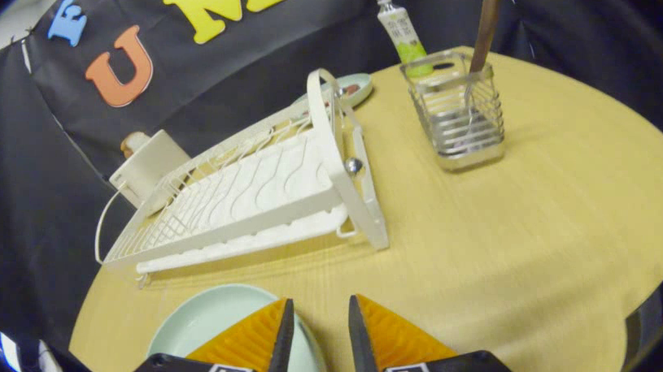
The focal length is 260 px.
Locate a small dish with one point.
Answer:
(356,88)

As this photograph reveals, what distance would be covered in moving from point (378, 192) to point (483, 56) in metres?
0.176

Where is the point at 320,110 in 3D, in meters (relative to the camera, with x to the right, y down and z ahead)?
(-0.007, -0.058, 0.168)

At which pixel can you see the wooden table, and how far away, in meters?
(527, 239), 0.136 meters

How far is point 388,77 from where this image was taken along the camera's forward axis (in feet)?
1.954

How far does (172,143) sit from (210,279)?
1.795ft

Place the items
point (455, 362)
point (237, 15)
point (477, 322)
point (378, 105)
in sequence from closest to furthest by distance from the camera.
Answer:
point (455, 362) → point (477, 322) → point (378, 105) → point (237, 15)

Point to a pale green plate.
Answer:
(202, 320)

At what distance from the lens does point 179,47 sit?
620 millimetres

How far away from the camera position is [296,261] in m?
0.217

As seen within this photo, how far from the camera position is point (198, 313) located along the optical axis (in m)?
0.200

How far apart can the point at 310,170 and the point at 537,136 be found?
0.922 feet

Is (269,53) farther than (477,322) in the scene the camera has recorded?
Yes

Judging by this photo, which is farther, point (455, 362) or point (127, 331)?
point (127, 331)

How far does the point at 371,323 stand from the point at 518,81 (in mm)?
443

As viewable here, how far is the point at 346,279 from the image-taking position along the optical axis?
18.0 cm

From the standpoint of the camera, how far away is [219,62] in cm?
67.8

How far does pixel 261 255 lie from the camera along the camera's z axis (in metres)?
0.246

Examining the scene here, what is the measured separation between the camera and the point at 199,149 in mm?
838

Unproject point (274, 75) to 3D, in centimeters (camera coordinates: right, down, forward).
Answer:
(-17.0, -39.0, 72.0)

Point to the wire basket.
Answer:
[458, 113]

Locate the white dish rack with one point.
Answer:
[259,198]
